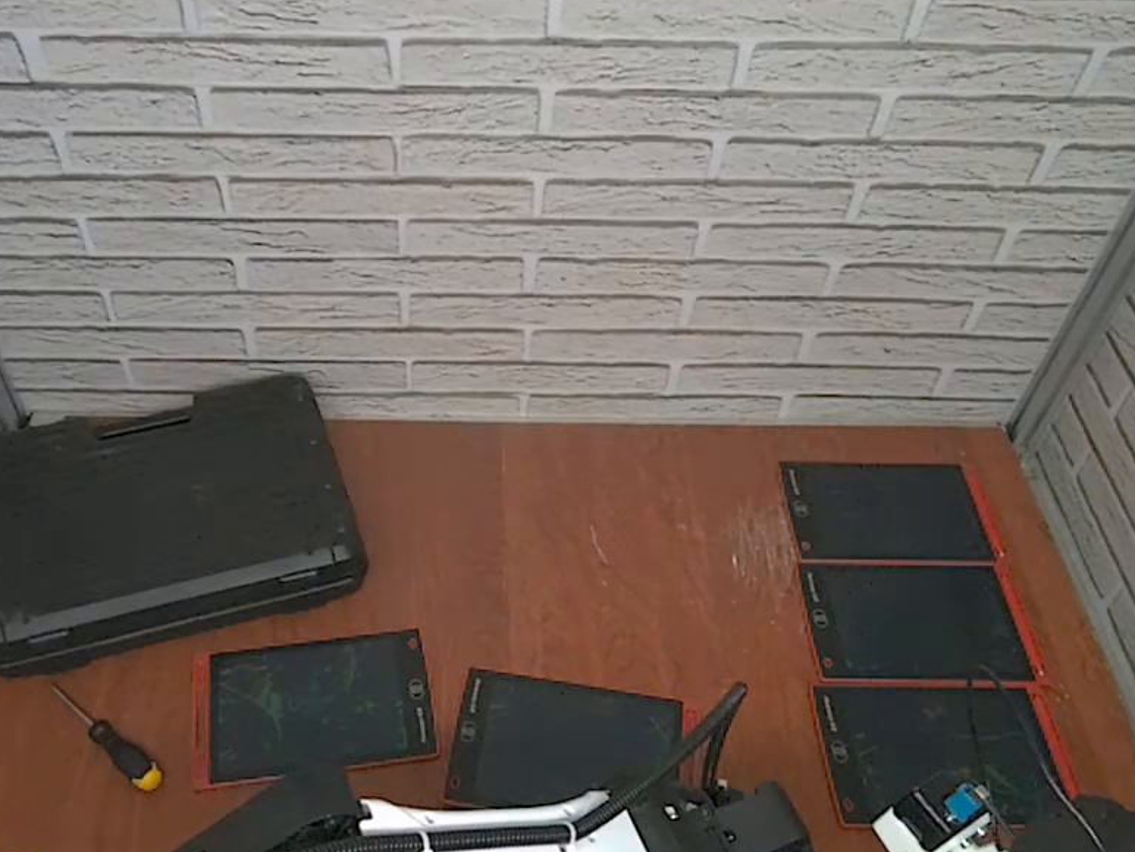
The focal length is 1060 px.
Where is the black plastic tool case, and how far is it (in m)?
(231, 503), 1.078 m
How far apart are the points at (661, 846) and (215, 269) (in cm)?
77.6
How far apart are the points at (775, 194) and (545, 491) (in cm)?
38.0
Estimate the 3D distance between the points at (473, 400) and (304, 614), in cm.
34.4
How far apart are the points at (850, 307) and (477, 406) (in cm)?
42.6
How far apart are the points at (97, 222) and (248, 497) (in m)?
0.31
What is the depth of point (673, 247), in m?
1.09
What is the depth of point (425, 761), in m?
0.97
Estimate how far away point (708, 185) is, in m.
1.04
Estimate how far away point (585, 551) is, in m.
1.12
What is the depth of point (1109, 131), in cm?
98.6
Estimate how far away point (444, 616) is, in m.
1.08
